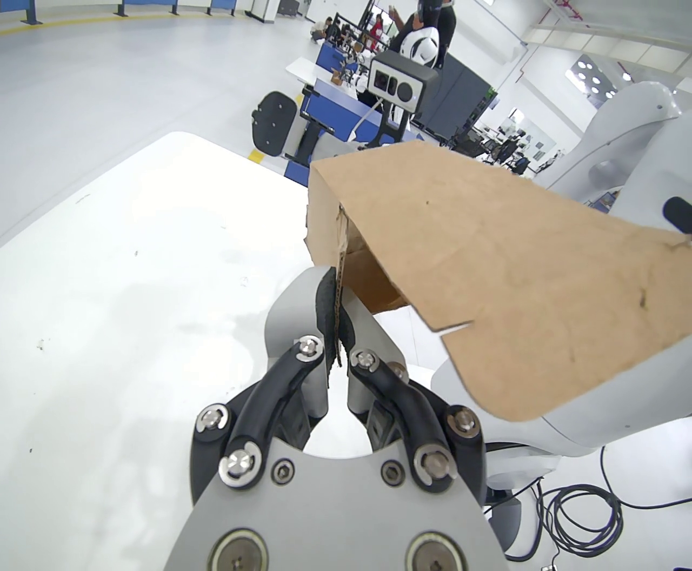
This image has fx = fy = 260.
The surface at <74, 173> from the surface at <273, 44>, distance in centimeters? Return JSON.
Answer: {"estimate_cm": 496.3}
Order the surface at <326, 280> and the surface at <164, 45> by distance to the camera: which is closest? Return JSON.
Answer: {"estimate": "surface at <326, 280>"}
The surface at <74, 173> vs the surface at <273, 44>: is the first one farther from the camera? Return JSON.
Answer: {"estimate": false}
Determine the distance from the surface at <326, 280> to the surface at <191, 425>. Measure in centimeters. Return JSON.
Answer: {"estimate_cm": 29.3}
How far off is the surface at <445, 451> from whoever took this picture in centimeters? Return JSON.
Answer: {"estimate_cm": 6.1}
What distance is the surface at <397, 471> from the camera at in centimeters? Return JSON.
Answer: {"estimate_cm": 6.0}
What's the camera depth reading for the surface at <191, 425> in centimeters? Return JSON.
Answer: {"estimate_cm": 29.6}
